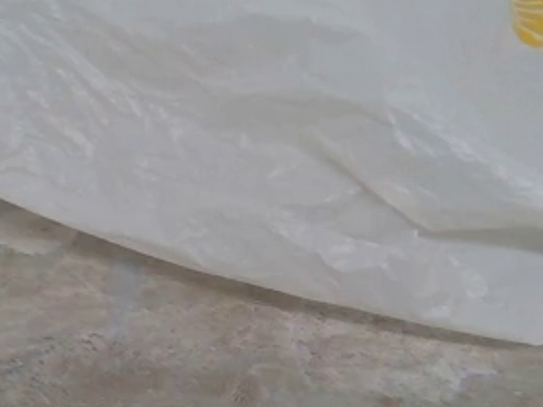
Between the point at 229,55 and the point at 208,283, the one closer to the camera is the point at 229,55.
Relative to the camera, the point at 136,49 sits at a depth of 184 millimeters.
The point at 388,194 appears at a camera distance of 181 millimeters.
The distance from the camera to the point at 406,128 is 174 millimeters.
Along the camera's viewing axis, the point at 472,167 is 173 millimeters out.
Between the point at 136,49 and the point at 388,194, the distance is 68 millimeters.
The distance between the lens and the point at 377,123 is 176 millimeters.
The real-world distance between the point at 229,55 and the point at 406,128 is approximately 44 millimeters.
